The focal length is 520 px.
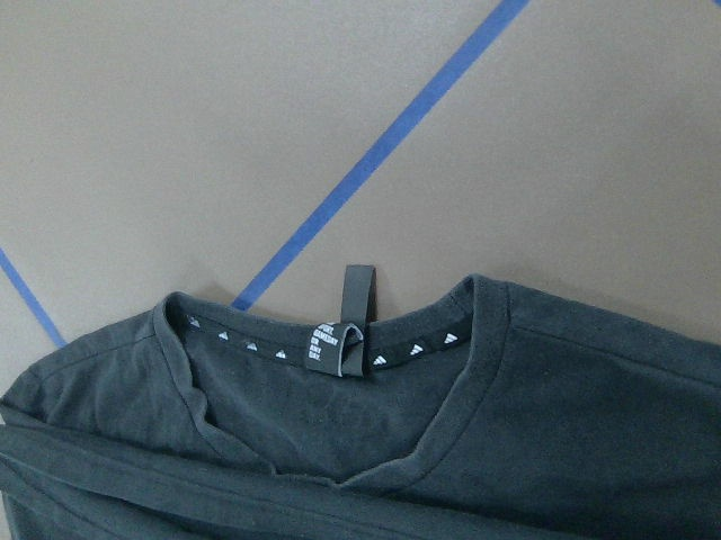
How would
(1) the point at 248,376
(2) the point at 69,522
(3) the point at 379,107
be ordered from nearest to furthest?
(3) the point at 379,107 → (1) the point at 248,376 → (2) the point at 69,522

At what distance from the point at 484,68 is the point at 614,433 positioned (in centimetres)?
17.3

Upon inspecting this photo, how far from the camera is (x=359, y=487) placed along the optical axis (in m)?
0.267

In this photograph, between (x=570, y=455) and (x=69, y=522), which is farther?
(x=69, y=522)

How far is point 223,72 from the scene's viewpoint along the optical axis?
29.3 centimetres

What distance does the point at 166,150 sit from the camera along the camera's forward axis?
30.9cm

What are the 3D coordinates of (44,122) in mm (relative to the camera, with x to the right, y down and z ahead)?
(-211, -97, 345)

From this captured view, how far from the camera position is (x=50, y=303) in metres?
0.352

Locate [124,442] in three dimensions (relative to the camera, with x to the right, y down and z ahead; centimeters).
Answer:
(-15.0, 11.0, 32.9)

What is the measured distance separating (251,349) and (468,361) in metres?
0.120

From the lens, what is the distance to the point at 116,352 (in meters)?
0.330

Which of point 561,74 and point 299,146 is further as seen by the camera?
point 299,146

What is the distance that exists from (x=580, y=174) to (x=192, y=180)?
0.209m

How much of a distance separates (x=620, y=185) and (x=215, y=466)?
0.258 metres

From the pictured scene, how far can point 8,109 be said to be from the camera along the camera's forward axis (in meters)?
0.357

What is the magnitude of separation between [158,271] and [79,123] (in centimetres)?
11.3

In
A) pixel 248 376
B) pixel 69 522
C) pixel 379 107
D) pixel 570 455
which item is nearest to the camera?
pixel 570 455

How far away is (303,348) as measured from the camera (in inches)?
10.90

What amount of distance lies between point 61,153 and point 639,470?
14.69 inches

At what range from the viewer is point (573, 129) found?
230 mm

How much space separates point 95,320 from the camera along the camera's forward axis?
0.340 metres

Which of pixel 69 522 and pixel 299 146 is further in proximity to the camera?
pixel 69 522

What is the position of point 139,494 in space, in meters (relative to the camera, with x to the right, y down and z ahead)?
(-0.133, 0.135, 0.310)
